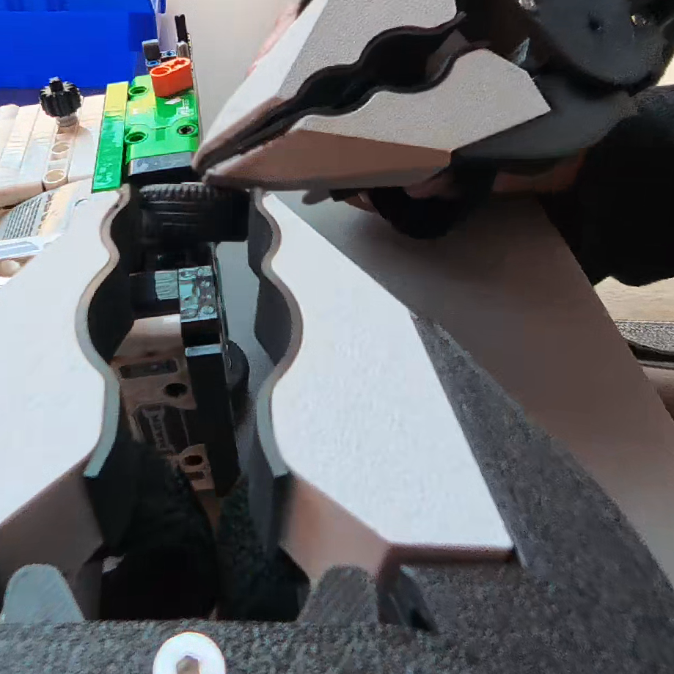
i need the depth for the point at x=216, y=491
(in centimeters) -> The point at x=216, y=491 sits about 17.0 centimeters away.
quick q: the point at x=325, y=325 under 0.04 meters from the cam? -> no
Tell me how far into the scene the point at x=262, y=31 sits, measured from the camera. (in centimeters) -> Its depth is about 41.7 centimeters.
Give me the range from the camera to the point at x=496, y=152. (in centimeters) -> 16.6 centimeters or so.
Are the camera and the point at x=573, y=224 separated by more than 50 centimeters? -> no
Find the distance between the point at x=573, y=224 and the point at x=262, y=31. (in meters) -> Approximately 0.261 meters.
